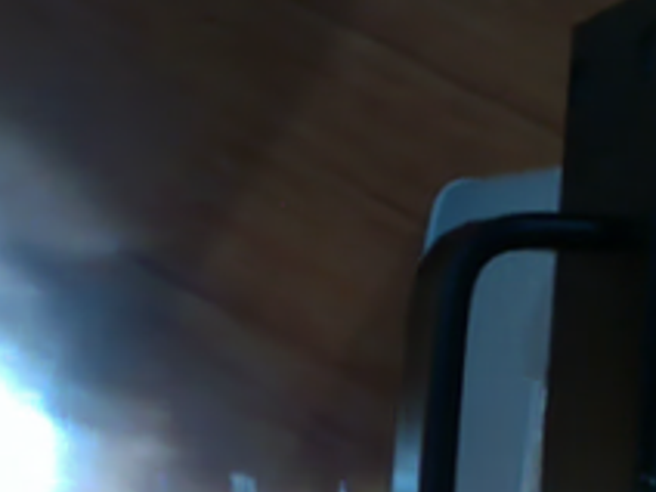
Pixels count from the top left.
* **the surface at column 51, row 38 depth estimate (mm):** 353
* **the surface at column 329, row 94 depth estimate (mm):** 368
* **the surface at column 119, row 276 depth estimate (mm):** 357
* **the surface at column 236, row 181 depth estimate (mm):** 363
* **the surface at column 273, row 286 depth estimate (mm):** 365
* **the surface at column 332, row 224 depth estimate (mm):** 368
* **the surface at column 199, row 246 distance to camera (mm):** 361
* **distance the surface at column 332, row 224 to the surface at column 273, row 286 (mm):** 22
